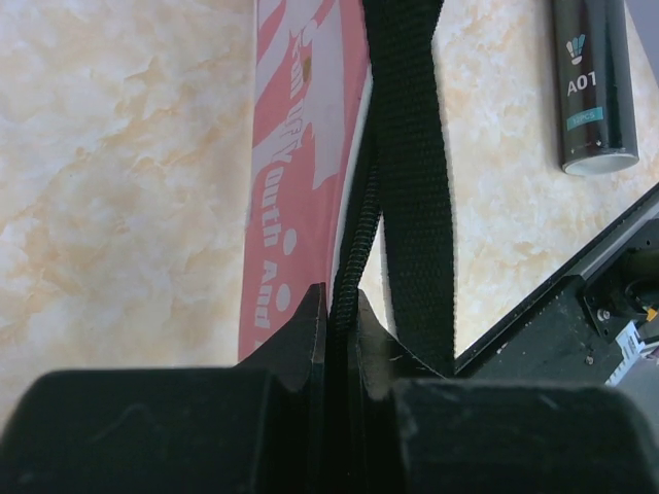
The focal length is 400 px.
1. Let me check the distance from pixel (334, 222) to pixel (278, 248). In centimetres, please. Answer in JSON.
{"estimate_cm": 5.8}
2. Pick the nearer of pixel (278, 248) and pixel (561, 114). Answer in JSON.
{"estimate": "pixel (278, 248)"}
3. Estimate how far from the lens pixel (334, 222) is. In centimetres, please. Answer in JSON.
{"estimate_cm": 11.8}
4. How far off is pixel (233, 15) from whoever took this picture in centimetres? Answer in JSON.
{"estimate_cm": 29.9}
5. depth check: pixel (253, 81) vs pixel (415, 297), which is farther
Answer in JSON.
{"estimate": "pixel (253, 81)"}
